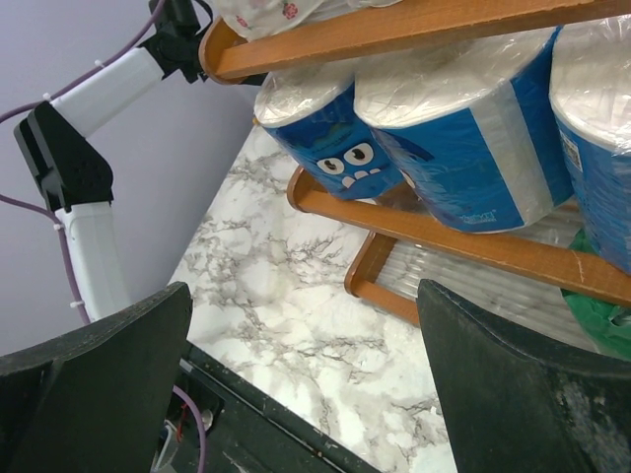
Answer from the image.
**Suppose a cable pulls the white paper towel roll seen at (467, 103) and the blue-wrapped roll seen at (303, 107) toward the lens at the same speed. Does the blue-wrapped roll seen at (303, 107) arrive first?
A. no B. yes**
A.

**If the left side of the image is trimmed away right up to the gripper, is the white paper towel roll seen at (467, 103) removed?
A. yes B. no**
B.

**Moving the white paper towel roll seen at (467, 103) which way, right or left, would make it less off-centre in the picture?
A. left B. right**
A.

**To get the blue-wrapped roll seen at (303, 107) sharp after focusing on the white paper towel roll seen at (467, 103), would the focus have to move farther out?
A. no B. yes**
B.

